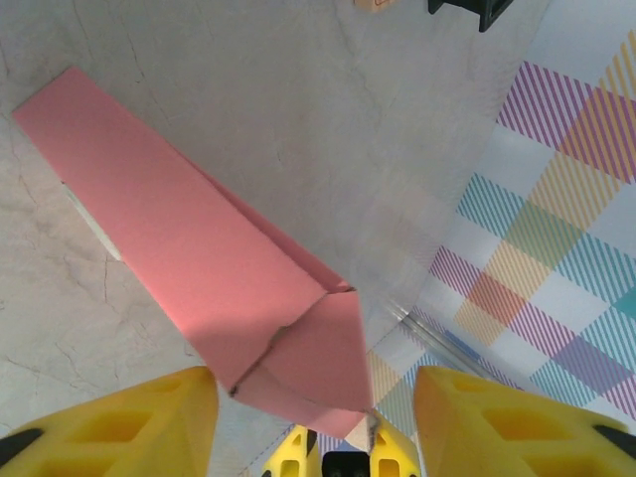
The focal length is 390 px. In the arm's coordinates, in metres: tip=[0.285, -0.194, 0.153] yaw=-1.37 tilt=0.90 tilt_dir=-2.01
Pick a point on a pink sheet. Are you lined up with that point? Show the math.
Pink sheet: pixel (229, 277)
Where the gripper would land if it went straight down: (62, 135)
Gap right in the image ≈ -0.001 m
Gap up in the image ≈ 0.022 m (as if seen from straight overhead; perspective puts the point's pixel below the landing spot)
Image right, in the arm's axes = (cos(yaw), sin(yaw)) = (cos(-1.37), sin(-1.37)) = (0.199, -0.980)
Image up, in the arm's axes = (-sin(yaw), cos(yaw)) = (0.980, 0.199)
Move = gap right * image right + gap up * image up = -0.001 * (0.199, -0.980) + 0.022 * (0.980, 0.199) = (0.021, 0.005) m
New position = tip + move = (0.285, -0.194) + (0.021, 0.005) = (0.306, -0.189) m
Length of the move = sqrt(0.021^2 + 0.005^2) = 0.022 m
Lined up (within 0.02 m)? 0.022 >= 0.02, so no
